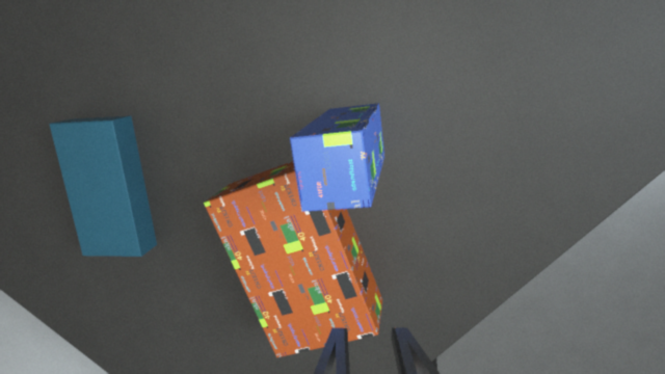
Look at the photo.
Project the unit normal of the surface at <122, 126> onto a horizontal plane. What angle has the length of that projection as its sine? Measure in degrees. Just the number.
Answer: 90
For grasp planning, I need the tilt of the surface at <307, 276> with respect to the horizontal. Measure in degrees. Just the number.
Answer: 0
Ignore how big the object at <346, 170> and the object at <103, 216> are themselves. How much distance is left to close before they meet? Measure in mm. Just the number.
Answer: 167
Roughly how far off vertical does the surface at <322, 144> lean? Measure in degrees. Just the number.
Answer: 90
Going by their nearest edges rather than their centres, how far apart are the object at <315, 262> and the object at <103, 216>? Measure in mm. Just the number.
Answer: 78
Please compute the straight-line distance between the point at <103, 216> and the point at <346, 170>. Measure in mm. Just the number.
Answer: 247
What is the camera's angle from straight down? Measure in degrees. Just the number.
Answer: 20
